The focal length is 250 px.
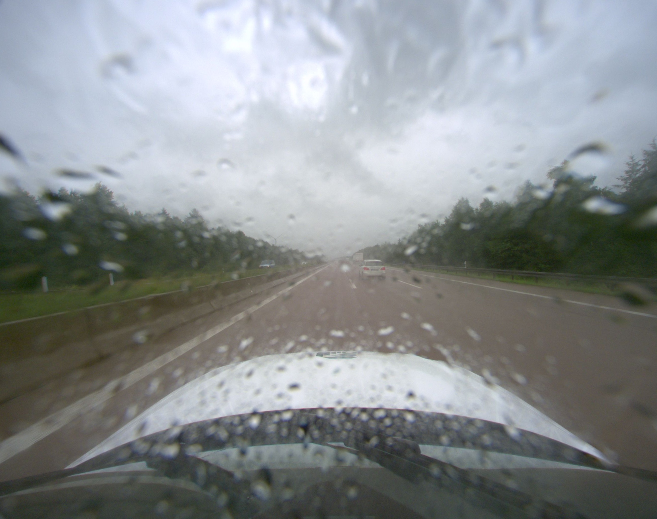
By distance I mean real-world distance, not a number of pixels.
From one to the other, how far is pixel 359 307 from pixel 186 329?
4.80 metres

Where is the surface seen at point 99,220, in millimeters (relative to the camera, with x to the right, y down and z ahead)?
(-44256, -6972, 46518)

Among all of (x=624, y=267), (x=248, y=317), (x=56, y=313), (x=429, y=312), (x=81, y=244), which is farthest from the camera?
(x=81, y=244)

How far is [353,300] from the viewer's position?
355 inches

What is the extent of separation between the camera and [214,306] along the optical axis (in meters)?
7.53

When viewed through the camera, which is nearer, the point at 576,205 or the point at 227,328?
the point at 227,328

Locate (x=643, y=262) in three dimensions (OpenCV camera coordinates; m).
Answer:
(27.25, 0.39, 21.55)

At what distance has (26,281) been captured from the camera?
34.2 meters

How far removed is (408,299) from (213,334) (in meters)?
6.79

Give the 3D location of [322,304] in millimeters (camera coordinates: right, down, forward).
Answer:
(-347, 1554, 8308)

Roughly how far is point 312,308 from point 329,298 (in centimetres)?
214

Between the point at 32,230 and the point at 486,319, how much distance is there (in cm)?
5750

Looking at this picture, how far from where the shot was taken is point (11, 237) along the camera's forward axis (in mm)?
35397

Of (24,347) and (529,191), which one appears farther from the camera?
(529,191)

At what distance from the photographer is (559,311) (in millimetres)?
6976

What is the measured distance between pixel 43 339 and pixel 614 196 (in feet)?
137

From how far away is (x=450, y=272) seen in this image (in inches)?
994

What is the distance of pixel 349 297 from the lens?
10.1 m

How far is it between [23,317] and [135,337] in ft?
5.01

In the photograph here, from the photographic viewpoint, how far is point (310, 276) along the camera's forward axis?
78.9 ft

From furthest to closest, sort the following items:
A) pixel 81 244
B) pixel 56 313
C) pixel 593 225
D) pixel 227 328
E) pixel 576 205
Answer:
pixel 81 244
pixel 576 205
pixel 593 225
pixel 227 328
pixel 56 313

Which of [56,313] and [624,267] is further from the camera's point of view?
[624,267]

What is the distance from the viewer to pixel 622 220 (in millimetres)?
23302
